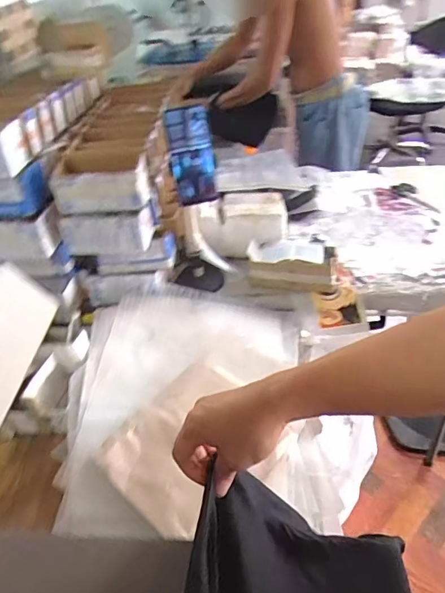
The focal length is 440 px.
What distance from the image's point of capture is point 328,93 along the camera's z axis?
1507 millimetres

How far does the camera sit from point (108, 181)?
29.80 inches

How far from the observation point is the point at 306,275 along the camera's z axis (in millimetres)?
948

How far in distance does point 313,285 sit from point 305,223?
319 mm

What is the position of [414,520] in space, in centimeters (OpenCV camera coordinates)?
(58.2, 67.7, 134.2)

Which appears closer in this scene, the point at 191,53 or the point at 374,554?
the point at 374,554

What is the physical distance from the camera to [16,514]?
2.161 feet

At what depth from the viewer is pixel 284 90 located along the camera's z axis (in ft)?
5.881

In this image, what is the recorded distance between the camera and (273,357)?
0.833m

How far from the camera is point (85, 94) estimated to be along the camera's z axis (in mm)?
1011

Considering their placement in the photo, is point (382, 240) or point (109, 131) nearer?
point (109, 131)

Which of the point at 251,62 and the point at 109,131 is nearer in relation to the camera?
the point at 109,131

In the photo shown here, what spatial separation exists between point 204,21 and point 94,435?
1697 millimetres

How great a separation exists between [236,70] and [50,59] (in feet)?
3.457

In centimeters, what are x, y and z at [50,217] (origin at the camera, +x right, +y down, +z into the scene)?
(-32.1, -14.7, 82.8)

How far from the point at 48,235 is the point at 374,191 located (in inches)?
37.86

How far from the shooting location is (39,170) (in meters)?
0.819

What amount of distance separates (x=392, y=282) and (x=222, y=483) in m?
0.691

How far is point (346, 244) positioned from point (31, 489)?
852 mm

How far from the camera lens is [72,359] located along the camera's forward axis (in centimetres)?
78.5

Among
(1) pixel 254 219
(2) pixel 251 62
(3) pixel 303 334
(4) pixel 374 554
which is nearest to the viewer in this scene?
(4) pixel 374 554

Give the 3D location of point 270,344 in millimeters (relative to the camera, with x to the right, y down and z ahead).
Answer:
(92, 94, 860)

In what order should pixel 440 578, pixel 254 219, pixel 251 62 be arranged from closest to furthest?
pixel 254 219
pixel 440 578
pixel 251 62
